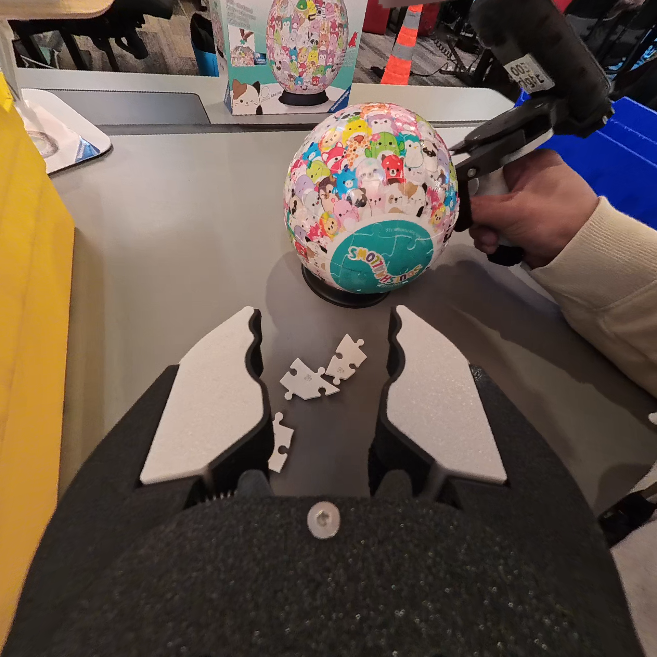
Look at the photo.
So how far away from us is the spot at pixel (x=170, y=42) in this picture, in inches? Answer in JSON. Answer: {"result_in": 83.6}
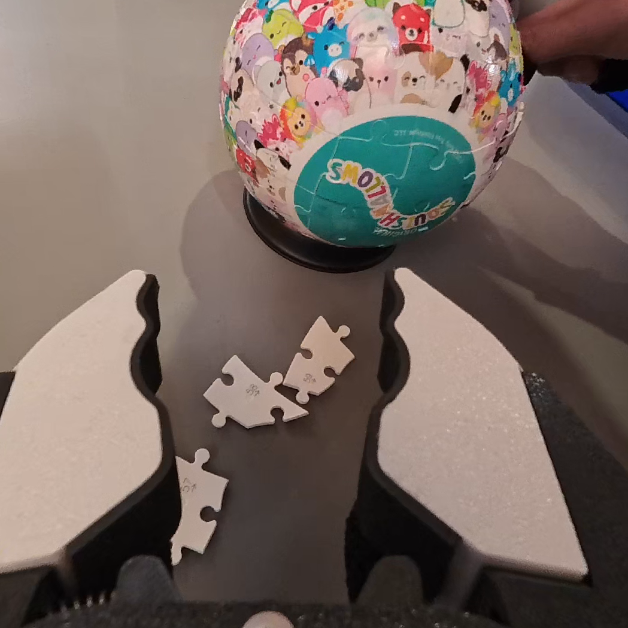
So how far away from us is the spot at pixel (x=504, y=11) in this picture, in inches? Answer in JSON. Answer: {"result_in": 6.9}
